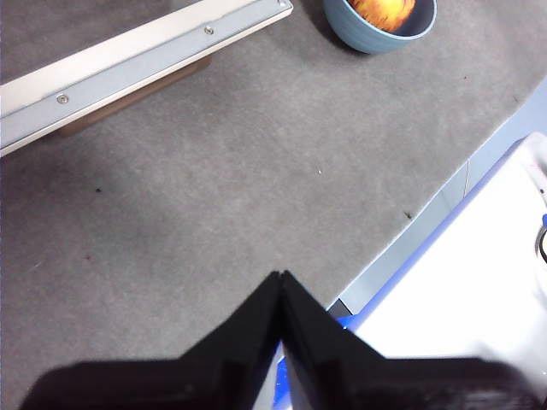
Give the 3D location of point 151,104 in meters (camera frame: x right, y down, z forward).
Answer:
(-0.104, -0.082, 0.317)

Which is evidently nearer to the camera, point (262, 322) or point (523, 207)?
point (262, 322)

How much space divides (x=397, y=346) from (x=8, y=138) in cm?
33.1

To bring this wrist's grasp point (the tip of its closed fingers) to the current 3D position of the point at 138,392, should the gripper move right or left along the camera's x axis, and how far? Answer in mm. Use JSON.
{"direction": "left", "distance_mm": 20}

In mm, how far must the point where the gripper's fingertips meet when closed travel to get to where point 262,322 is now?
29

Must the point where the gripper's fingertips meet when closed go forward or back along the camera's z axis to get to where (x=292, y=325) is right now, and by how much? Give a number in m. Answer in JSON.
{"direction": "back", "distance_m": 0.026}

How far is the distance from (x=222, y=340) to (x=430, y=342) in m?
0.32

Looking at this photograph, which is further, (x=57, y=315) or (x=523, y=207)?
(x=523, y=207)

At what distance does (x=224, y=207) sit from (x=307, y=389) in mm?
240

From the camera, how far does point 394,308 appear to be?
347 mm

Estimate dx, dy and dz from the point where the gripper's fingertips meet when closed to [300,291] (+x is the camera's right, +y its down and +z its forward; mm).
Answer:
(5, -5, -11)

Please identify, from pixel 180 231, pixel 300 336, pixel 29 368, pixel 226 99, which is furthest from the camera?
pixel 226 99

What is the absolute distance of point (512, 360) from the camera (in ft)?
1.23

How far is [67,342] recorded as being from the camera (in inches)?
9.91

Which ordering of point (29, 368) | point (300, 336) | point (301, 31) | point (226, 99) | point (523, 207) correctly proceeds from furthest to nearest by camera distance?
point (523, 207)
point (301, 31)
point (226, 99)
point (29, 368)
point (300, 336)

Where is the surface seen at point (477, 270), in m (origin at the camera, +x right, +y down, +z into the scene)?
(0.197, 0.065, 0.390)

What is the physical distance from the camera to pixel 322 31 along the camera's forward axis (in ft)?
1.32

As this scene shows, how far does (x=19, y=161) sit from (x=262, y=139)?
183 mm

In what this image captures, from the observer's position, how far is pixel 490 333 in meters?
0.37

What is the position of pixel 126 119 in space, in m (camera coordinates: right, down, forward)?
(-0.121, -0.068, 0.307)

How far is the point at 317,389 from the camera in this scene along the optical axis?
7.1 cm

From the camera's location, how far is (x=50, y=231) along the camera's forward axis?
26.7cm

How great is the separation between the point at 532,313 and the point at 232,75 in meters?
0.38

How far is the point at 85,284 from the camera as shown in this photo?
0.26 meters

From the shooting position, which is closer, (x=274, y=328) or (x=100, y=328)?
(x=274, y=328)

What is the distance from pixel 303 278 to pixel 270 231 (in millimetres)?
47

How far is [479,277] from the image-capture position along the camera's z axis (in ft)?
1.27
